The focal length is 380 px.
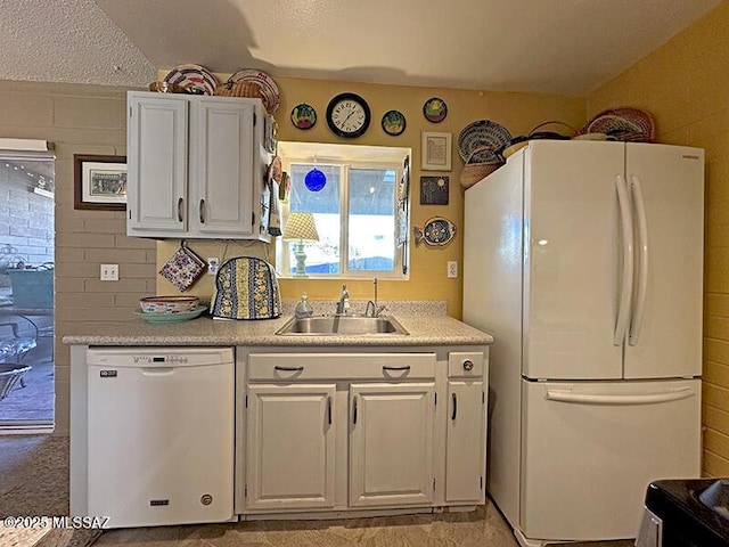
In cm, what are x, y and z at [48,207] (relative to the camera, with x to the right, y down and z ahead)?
(-226, -47, 273)

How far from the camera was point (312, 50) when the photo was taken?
208 cm

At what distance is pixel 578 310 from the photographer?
159cm

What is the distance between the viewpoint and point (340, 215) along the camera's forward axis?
2705mm

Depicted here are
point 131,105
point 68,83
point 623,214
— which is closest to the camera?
point 623,214

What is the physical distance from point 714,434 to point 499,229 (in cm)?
128

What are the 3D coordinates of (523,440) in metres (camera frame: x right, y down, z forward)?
(0.68, 0.71, 1.63)

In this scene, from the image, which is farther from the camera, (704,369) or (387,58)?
(387,58)

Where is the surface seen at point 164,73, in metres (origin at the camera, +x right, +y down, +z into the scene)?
(-1.21, -1.21, 2.31)

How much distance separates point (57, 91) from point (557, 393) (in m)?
3.50

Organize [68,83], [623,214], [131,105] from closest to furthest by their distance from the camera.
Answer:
[623,214] → [131,105] → [68,83]

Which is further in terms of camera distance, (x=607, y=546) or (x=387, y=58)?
(x=387, y=58)

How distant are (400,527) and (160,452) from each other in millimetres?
1114

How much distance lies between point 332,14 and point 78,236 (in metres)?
2.22

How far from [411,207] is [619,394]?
149 cm

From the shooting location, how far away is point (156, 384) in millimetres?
1611

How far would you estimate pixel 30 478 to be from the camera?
2.14 metres

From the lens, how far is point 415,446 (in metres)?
1.74

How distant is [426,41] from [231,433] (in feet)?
6.98

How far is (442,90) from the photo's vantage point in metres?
2.46

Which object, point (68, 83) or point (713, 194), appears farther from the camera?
point (68, 83)

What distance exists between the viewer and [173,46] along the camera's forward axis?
6.79 feet

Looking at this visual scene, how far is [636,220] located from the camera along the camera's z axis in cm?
157
